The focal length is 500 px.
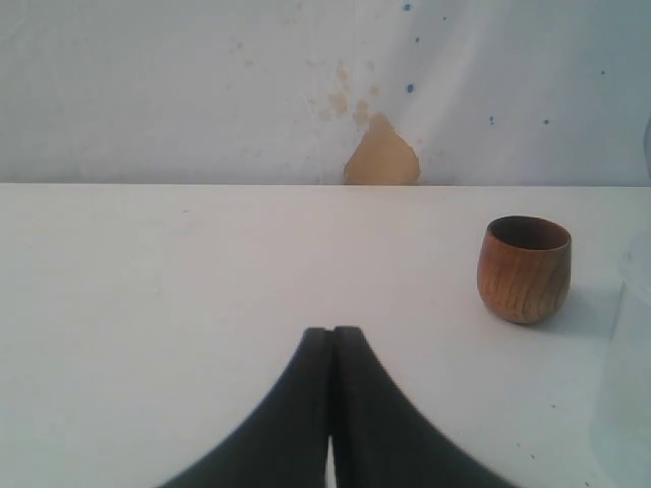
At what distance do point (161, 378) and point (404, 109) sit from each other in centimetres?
43.0

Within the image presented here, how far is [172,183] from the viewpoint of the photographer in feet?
2.304

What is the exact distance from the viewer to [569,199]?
1.945 ft

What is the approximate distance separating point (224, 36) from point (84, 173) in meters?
0.286

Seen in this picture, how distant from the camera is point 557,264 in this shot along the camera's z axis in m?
0.345

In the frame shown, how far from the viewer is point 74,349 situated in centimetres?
37.0

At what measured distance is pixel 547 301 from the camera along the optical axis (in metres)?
0.357

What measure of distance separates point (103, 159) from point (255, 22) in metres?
0.287

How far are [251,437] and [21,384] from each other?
1.103 feet

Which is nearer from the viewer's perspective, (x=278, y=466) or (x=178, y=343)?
(x=278, y=466)

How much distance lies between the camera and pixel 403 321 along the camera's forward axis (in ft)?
1.273

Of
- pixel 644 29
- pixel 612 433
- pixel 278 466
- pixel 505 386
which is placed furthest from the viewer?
pixel 644 29

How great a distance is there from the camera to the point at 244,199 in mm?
613

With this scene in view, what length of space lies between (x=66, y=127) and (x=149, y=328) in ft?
1.341

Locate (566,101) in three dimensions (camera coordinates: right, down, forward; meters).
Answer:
(0.290, -0.144, 0.604)

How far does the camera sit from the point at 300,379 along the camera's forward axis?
0.295 ft

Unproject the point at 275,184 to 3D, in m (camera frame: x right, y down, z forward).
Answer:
(-0.067, -0.051, 0.690)

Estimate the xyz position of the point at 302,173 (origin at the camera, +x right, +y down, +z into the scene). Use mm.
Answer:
(-29, -65, 679)

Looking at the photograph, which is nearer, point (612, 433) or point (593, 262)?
point (612, 433)

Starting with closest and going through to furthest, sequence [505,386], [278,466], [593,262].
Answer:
[278,466] → [505,386] → [593,262]

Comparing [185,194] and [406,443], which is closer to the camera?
[406,443]

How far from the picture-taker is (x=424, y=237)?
516mm

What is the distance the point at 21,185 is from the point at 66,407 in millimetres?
460
